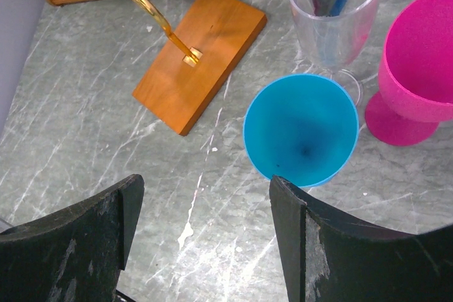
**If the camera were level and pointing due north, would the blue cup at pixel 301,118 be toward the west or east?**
East.

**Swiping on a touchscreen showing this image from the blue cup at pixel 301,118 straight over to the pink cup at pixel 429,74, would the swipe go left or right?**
Right.

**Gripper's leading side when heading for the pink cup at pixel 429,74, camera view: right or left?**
Right.

